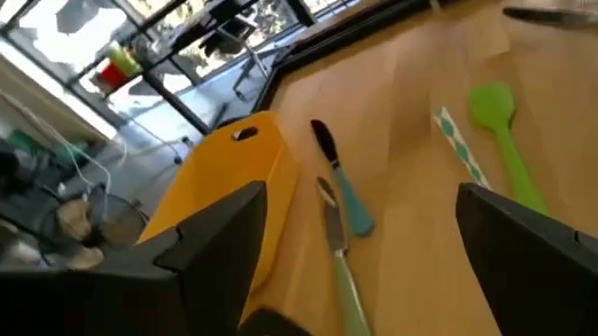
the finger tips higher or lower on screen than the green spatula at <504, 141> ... lower
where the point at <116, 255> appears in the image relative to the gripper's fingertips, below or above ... below
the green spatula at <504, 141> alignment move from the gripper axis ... right by 5.6 inches; down by 2.4 inches
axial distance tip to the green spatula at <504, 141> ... 7.9 inches
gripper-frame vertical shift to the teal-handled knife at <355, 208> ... down by 5.4 inches
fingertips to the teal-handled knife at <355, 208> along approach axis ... 8.7 inches
